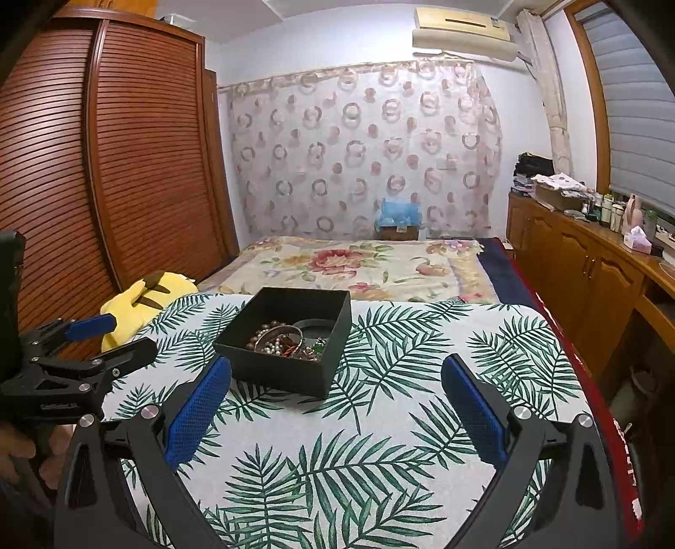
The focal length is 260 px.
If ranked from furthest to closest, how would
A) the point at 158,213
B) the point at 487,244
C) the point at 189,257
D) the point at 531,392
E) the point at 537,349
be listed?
the point at 487,244
the point at 189,257
the point at 158,213
the point at 537,349
the point at 531,392

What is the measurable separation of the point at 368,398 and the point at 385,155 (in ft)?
6.62

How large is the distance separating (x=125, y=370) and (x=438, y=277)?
109.1cm

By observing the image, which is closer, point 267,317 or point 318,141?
point 267,317

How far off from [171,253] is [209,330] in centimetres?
85.6

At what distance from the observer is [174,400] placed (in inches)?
2.63

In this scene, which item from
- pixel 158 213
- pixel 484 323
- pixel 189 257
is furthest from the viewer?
pixel 189 257

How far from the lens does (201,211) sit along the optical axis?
1188 mm

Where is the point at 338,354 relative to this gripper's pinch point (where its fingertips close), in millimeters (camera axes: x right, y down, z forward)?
(2, 43, 159)

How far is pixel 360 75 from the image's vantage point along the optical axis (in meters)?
1.56

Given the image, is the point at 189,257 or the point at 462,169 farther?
the point at 462,169

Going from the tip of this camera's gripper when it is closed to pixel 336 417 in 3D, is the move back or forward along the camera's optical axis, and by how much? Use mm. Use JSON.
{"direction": "forward", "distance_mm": 98}

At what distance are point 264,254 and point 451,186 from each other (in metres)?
1.54

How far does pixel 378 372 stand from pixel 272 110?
2.27 metres

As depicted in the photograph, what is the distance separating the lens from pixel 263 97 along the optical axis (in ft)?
5.74

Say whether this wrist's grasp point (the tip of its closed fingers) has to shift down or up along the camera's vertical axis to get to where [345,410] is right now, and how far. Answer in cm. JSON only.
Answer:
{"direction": "down", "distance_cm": 8.6}

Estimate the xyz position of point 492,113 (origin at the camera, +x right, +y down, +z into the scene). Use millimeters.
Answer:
(1249, -1367, 1452)

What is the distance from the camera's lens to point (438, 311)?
35.4 centimetres

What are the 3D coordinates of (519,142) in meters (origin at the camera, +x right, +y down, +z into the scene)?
(1.513, -1.175, 1.498)

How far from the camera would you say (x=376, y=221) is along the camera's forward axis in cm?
208.8

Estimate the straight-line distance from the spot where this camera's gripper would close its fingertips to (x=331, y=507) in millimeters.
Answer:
137

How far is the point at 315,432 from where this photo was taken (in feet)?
0.70

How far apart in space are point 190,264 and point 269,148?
1368mm

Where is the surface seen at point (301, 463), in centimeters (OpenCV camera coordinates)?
(-3.0, 15.4, 18.5)

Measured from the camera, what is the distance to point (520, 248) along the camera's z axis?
163.0cm

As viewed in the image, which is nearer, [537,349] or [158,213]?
[537,349]

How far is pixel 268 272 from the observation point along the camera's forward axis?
1.21 metres
